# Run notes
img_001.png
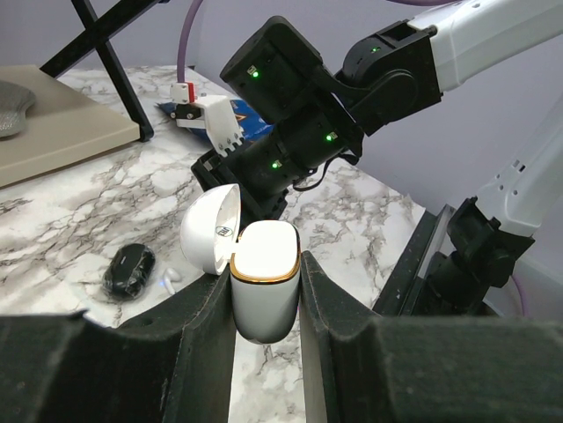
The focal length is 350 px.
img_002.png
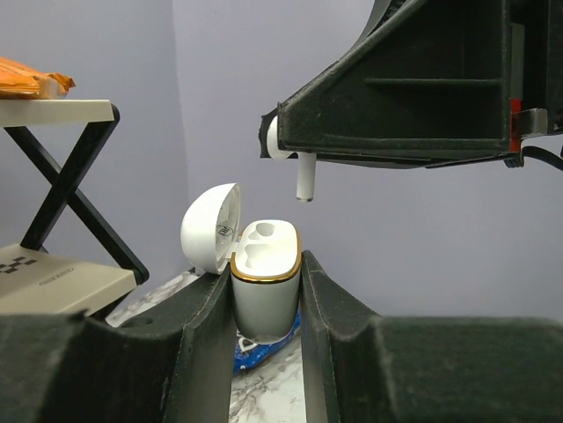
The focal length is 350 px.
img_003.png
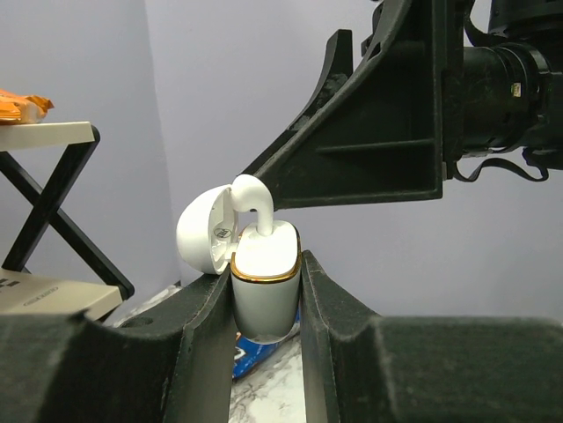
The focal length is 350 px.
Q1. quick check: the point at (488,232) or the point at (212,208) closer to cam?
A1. The point at (212,208).

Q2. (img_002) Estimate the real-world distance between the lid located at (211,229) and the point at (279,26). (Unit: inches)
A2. Roughly 27.2 inches.

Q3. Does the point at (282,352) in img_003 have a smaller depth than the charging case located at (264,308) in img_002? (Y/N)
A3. N.

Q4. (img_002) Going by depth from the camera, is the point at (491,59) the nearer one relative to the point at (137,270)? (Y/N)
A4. Y.

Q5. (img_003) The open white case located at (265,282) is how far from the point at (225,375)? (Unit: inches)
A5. Roughly 1.4 inches.

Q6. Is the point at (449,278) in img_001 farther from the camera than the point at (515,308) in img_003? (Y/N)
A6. N.

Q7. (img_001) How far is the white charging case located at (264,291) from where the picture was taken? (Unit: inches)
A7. Roughly 4.0 inches.

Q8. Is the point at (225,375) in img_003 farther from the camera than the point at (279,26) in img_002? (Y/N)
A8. N.

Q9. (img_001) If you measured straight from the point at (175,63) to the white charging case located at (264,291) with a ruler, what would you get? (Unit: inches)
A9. Roughly 36.8 inches.

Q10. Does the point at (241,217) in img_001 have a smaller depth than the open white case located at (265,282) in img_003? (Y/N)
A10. N.

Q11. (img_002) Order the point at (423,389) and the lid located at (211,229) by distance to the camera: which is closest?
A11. The point at (423,389).

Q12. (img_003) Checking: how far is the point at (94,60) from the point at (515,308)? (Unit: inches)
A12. Roughly 37.2 inches.

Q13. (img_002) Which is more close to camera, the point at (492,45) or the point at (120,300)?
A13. The point at (492,45).

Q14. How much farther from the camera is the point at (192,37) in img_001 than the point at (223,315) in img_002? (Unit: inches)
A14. 30.9 inches.

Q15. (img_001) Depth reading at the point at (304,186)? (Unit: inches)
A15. Roughly 24.4 inches.

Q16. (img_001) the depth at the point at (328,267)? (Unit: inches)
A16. Roughly 18.5 inches.

